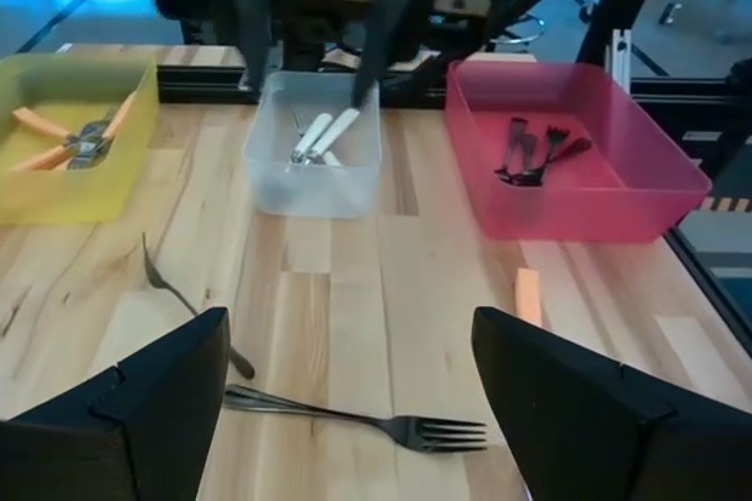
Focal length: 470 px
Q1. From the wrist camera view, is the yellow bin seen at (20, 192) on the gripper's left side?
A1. Yes

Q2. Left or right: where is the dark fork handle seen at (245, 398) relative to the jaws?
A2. left

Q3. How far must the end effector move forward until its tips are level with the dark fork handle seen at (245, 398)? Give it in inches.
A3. 6.7

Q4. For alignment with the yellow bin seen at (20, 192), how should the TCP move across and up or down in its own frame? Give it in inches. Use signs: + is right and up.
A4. -10.7, -1.6

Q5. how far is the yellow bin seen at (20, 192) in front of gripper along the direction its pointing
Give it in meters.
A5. 0.311

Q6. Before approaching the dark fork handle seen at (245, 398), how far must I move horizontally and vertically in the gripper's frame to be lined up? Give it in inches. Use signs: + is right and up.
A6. -2.2, -6.0

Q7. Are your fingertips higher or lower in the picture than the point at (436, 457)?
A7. Higher

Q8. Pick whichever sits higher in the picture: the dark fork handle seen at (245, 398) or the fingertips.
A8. The fingertips

